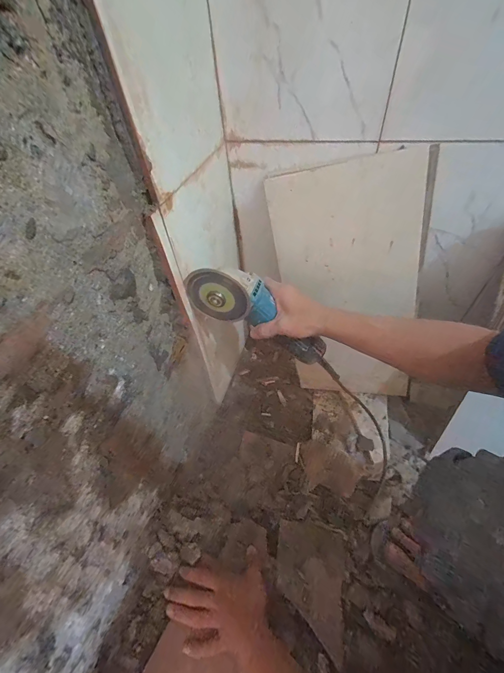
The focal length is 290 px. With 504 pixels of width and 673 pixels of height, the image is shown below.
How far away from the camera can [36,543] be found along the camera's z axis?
0.285 meters

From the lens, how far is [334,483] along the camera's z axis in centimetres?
60.3

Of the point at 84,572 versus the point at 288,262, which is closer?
the point at 84,572

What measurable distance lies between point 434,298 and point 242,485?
56.4 centimetres

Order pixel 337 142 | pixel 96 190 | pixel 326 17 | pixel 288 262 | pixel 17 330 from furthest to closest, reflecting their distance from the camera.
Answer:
pixel 288 262, pixel 337 142, pixel 326 17, pixel 96 190, pixel 17 330

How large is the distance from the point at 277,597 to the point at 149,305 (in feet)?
1.701

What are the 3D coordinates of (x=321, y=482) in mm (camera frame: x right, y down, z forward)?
(147, 308, 609)

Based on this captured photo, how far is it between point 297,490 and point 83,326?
52.7 centimetres

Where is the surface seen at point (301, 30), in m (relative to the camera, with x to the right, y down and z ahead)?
(0.064, -0.398, 0.376)

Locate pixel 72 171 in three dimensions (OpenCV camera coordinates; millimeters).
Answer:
(-158, -146, 254)

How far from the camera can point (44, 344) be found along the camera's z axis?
0.851 ft

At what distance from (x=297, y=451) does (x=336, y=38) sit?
0.706m

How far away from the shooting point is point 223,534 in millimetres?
545

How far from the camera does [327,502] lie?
58.7 cm

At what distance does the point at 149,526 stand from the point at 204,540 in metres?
0.115

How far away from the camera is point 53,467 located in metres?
0.290

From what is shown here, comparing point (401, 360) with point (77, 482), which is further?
point (401, 360)

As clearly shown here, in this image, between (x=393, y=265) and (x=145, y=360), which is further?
(x=393, y=265)

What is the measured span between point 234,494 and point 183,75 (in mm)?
703

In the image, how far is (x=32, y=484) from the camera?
0.895 feet

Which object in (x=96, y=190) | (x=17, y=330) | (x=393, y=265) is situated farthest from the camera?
(x=393, y=265)

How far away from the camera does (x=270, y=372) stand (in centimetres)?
82.0

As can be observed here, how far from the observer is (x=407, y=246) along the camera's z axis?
488 millimetres
